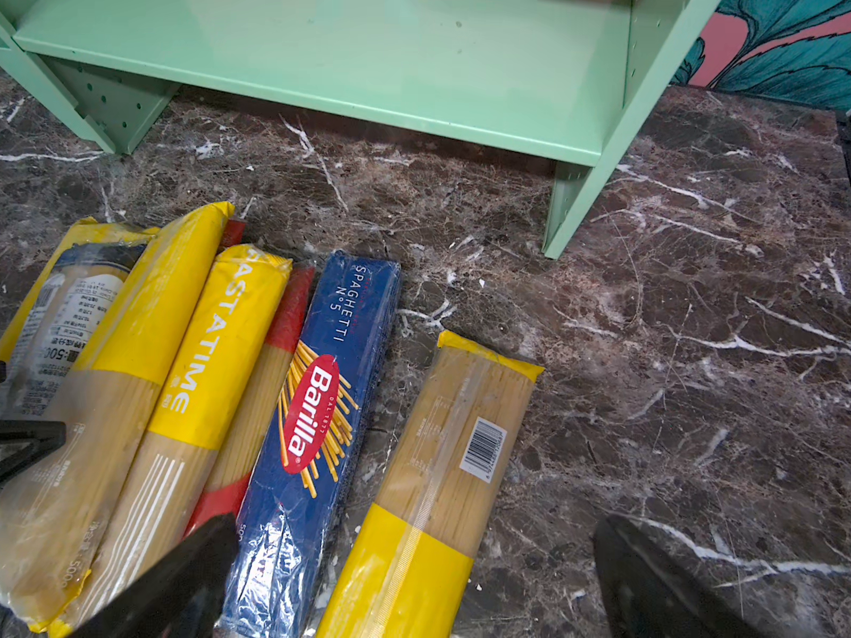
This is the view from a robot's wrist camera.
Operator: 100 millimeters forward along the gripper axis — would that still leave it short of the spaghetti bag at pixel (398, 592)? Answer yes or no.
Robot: no
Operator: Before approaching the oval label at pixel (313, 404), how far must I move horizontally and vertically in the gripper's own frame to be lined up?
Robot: left: 7.1 centimeters, down: 7.8 centimeters
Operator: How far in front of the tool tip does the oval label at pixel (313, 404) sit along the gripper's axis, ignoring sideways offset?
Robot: around 15.2 centimeters
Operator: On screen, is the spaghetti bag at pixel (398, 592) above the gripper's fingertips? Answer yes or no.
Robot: no
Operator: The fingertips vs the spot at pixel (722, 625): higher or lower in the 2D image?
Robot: higher
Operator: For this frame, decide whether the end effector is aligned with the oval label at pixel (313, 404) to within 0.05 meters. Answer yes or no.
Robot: no
